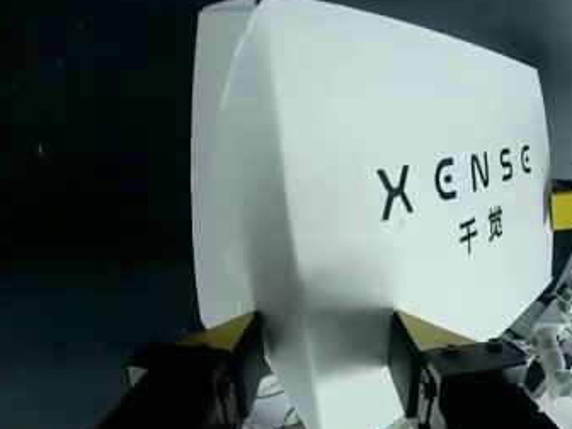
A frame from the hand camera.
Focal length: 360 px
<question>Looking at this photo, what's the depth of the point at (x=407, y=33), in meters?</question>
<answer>0.108 m</answer>
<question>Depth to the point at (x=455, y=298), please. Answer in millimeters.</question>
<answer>143 mm</answer>
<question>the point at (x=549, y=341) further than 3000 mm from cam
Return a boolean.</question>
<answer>False</answer>
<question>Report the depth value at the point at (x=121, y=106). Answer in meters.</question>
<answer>0.111 m</answer>
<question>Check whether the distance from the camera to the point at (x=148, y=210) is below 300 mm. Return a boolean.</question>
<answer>True</answer>
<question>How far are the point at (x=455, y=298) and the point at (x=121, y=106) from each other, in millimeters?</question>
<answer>155 mm</answer>
